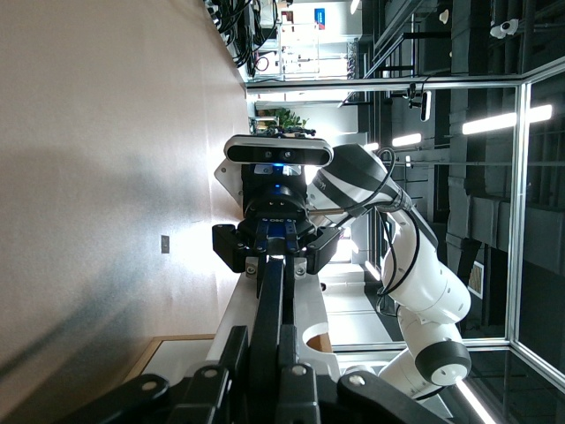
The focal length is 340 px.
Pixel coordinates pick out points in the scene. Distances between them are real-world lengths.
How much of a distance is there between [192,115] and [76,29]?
0.322 metres

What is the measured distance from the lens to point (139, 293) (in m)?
0.369

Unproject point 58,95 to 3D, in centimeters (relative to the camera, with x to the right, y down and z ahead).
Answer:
(-16.7, -8.9, 25.0)

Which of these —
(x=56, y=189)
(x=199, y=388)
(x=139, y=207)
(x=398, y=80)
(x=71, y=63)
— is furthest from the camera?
(x=398, y=80)

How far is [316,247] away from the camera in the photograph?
0.286 m

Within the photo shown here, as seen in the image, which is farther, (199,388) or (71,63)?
(71,63)

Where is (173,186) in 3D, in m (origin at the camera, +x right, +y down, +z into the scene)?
(-0.159, -0.041, 0.487)

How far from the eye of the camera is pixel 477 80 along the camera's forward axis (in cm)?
141.0

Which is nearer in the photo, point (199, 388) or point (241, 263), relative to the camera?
point (199, 388)

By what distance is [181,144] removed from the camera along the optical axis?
531 millimetres

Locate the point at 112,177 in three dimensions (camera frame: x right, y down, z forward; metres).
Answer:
(-0.163, -0.037, 0.321)

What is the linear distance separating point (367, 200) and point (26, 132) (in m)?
0.456

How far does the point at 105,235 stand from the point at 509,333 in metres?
1.815

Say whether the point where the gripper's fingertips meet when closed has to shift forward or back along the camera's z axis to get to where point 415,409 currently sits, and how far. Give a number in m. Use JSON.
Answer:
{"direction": "back", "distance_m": 0.069}

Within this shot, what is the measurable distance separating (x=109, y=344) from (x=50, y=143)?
180 mm

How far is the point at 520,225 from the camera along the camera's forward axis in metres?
1.484

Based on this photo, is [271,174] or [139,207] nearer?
[271,174]

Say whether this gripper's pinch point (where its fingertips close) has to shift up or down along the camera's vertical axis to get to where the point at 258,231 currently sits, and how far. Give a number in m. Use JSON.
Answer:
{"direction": "up", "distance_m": 0.049}

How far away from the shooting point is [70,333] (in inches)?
9.97

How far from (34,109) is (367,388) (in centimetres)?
25.8

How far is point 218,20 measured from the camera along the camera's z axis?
0.835 meters

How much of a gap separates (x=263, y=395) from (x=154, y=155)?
0.361 m

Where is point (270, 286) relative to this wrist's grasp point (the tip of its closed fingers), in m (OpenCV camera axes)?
(0.002, -0.023, 0.027)

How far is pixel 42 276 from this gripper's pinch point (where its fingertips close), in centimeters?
16.7

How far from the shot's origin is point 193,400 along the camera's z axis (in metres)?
0.097

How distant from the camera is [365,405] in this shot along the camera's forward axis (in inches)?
3.91

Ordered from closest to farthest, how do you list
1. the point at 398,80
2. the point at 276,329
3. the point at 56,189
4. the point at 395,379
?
the point at 276,329 < the point at 56,189 < the point at 395,379 < the point at 398,80
